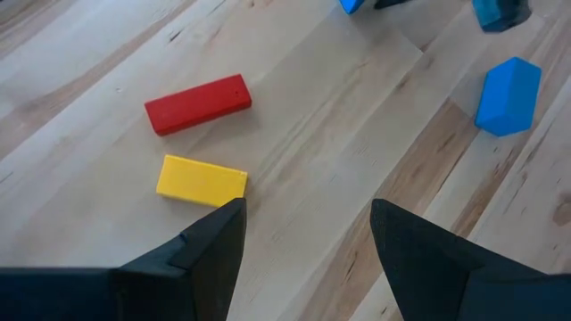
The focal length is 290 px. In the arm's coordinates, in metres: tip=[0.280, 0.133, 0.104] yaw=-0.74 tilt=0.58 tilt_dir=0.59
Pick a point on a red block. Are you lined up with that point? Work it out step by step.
Red block: pixel (207, 102)
Going straight down, the gripper lands at: (277, 220)
Gap right in the picture ≈ -0.055 m
Gap up in the picture ≈ 0.087 m
Picture right, in the arm's axes = (cos(yaw), sin(yaw)) = (cos(-0.74), sin(-0.74)) = (0.738, -0.674)
Picture up, in the arm's axes = (-sin(yaw), cos(yaw)) = (0.674, 0.738)
Move = gap right × picture right + gap up × picture up = -0.055 × (0.738, -0.674) + 0.087 × (0.674, 0.738) = (0.018, 0.101) m
New position = tip + move = (0.280, 0.133) + (0.018, 0.101) = (0.298, 0.234) m
Distance to move = √(0.018² + 0.101²) = 0.103 m
Lined up (within 0.02 m)? 0.103 ≥ 0.02, so no
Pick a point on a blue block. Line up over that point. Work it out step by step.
Blue block: pixel (504, 117)
Going straight down, the gripper lands at: (277, 220)
Gap right in the picture ≈ 0.192 m
Gap up in the picture ≈ 0.086 m
Picture right, in the arm's axes = (cos(yaw), sin(yaw)) = (cos(-0.74), sin(-0.74)) = (0.738, -0.674)
Picture up, in the arm's axes = (-sin(yaw), cos(yaw)) = (0.674, 0.738)
Move = gap right × picture right + gap up × picture up = 0.192 × (0.738, -0.674) + 0.086 × (0.674, 0.738) = (0.200, -0.066) m
New position = tip + move = (0.280, 0.133) + (0.200, -0.066) = (0.480, 0.067) m
Distance to move = √(0.200² + (-0.066)²) = 0.211 m
Already lined up (within 0.02 m)? 0.211 ≥ 0.02, so no
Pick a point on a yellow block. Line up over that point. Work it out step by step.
Yellow block: pixel (202, 183)
Going straight down, the gripper lands at: (277, 220)
Gap right in the picture ≈ -0.056 m
Gap up in the picture ≈ 0.026 m
Picture right, in the arm's axes = (cos(yaw), sin(yaw)) = (cos(-0.74), sin(-0.74)) = (0.738, -0.674)
Picture up, in the arm's axes = (-sin(yaw), cos(yaw)) = (0.674, 0.738)
Move = gap right × picture right + gap up × picture up = -0.056 × (0.738, -0.674) + 0.026 × (0.674, 0.738) = (-0.024, 0.057) m
New position = tip + move = (0.280, 0.133) + (-0.024, 0.057) = (0.256, 0.190) m
Distance to move = √((-0.024)² + 0.057²) = 0.062 m
Already lined up (within 0.02 m)? 0.062 ≥ 0.02, so no
